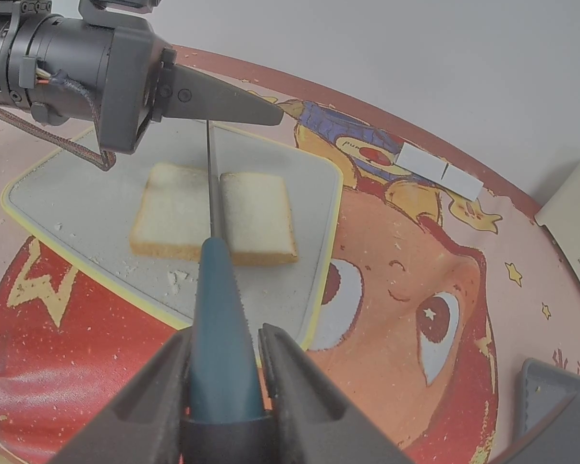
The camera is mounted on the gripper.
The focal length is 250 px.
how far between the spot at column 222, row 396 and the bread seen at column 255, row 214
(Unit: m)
0.123 m
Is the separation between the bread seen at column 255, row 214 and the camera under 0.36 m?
yes
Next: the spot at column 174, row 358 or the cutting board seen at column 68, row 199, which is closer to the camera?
the spot at column 174, row 358
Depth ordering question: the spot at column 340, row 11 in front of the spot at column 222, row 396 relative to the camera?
no
